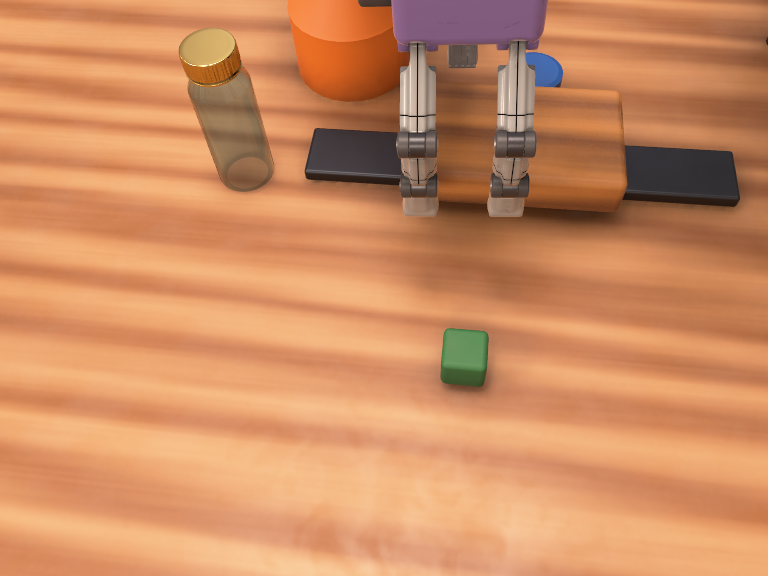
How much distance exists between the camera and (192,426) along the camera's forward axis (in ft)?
1.569

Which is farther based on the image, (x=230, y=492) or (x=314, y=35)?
(x=314, y=35)

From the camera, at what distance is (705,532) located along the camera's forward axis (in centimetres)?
42.6

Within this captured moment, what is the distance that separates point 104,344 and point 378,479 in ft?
0.733

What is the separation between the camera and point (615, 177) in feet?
1.673

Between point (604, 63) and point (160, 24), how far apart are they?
42.7 centimetres

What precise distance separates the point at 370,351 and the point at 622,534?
199 mm

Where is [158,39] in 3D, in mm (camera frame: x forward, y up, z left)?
(688, 241, 218)

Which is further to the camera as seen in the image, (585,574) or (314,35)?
(314,35)

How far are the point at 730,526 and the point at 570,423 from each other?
0.109 meters

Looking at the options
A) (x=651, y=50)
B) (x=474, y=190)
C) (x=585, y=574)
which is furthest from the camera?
(x=651, y=50)

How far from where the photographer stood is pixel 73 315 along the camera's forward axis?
1.735 ft

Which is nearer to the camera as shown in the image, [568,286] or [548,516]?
[548,516]

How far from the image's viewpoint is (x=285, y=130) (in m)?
0.617

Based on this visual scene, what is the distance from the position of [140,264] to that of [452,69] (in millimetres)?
323

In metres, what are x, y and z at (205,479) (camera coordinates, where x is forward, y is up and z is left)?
(0.459, -0.124, 0.115)

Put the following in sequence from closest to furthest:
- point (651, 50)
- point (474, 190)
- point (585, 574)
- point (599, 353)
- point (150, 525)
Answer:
1. point (585, 574)
2. point (150, 525)
3. point (599, 353)
4. point (474, 190)
5. point (651, 50)

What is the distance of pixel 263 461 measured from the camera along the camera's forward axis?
0.463 metres

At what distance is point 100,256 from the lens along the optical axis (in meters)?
0.556

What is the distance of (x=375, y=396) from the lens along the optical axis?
48.3cm

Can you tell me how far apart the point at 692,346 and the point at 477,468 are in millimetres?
174

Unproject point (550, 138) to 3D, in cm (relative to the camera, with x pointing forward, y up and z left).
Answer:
(53.3, 11.2, -12.5)

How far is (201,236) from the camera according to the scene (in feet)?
1.841
